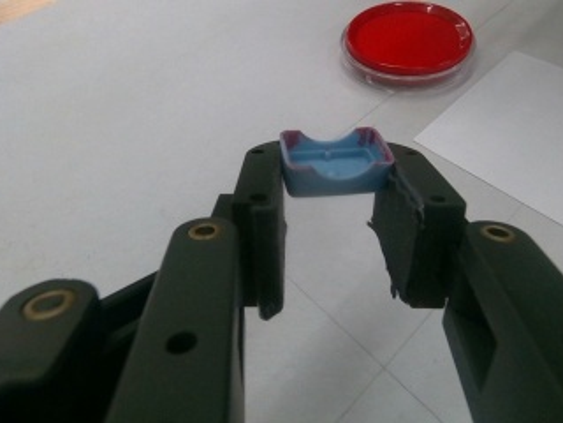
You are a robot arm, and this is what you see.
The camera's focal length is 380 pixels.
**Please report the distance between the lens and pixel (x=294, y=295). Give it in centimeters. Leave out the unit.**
15.5

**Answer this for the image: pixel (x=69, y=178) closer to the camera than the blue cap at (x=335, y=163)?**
No.

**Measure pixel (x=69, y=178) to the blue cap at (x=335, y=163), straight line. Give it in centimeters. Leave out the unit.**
17.6

